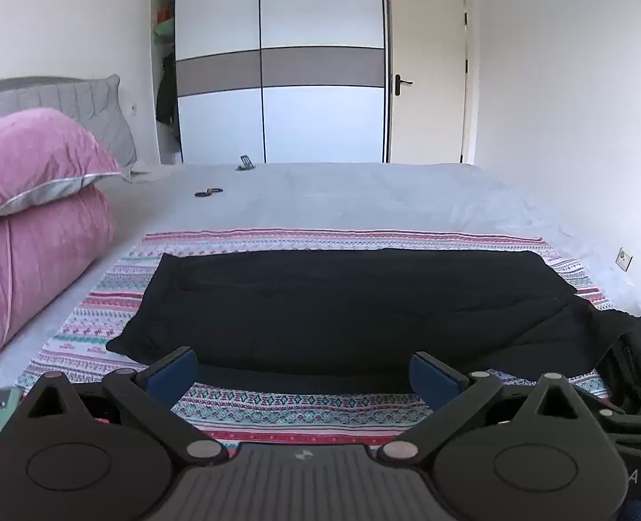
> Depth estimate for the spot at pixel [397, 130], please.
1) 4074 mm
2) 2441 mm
2
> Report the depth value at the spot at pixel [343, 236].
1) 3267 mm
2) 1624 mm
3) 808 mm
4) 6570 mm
3
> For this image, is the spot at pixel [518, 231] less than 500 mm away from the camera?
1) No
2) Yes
1
